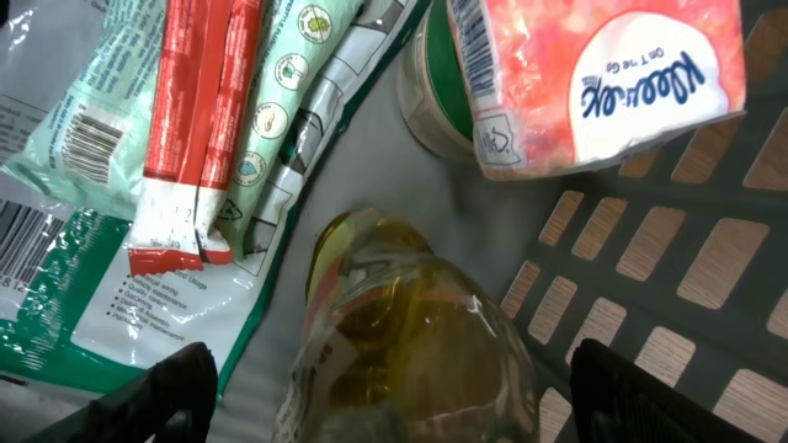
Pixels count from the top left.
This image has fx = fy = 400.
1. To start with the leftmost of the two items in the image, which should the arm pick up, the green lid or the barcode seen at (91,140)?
the barcode
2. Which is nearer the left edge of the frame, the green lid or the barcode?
the barcode
